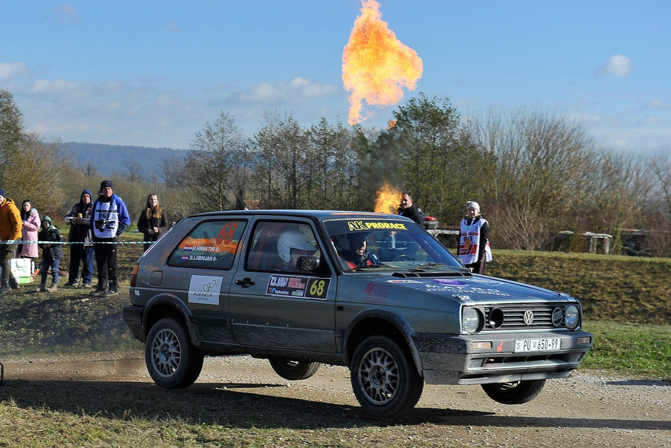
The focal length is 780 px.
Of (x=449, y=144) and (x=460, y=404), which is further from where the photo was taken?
(x=449, y=144)

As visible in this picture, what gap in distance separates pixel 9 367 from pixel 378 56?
33.1 feet

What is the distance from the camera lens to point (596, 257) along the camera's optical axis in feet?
96.6

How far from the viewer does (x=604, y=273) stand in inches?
1021

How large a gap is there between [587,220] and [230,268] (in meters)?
34.8

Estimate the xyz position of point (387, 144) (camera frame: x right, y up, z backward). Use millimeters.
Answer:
(1756, 2658, -26219)

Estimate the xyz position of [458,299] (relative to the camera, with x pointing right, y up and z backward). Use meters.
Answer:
(1.00, -0.62, -6.39)

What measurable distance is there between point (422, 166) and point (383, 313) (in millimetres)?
24145

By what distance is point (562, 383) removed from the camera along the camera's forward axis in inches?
376

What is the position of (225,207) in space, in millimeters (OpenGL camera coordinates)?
(-4839, 726, -34375)

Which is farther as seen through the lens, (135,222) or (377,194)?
(135,222)

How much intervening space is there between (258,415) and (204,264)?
2017mm

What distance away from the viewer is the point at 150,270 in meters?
8.79

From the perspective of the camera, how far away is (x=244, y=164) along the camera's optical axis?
110 feet

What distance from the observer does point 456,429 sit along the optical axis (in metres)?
6.56

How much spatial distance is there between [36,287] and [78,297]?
1830 millimetres

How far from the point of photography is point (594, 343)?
12.4 meters

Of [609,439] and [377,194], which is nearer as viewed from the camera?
[609,439]

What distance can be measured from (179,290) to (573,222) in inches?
1316

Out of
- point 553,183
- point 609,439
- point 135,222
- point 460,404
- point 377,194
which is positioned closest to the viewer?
point 609,439

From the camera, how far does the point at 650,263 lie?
89.2 feet

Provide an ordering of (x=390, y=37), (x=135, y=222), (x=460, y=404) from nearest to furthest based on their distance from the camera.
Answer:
1. (x=460, y=404)
2. (x=390, y=37)
3. (x=135, y=222)

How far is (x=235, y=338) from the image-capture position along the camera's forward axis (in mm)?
7883
